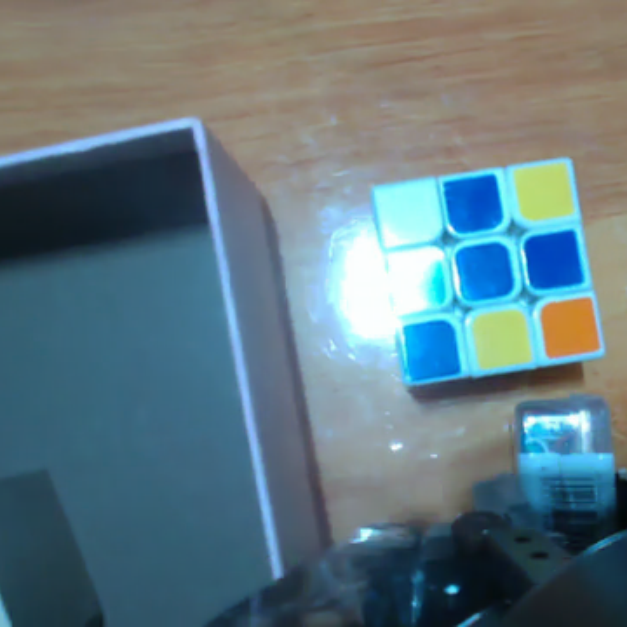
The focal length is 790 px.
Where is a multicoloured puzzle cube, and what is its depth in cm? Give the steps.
Position in the image: (479, 229)
Edge pixels: (472, 174), (504, 371)
Size in the image = √((504 − 472)² + (371 − 174)²) = 200 px
Physical size ≈ 5.4 cm
Depth = focal length × physical size ÷ size in the image = 790 × 5.4 ÷ 200 = 21.3 cm
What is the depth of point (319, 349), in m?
0.26
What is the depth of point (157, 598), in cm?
25.5
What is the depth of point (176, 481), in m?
0.26
